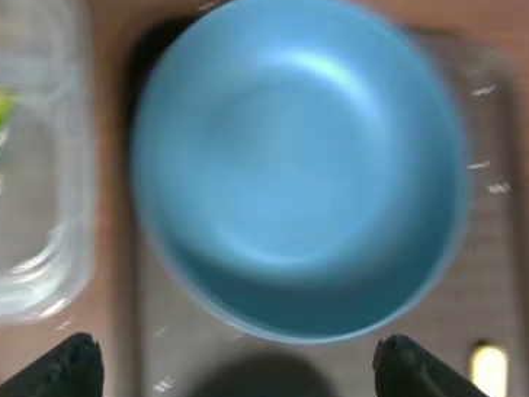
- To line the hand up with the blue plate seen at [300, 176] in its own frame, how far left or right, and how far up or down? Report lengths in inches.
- It's 1.7 inches right and 2.3 inches down in the gripper's frame.
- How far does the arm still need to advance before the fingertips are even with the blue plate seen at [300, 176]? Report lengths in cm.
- 21.9 centimetres or so.
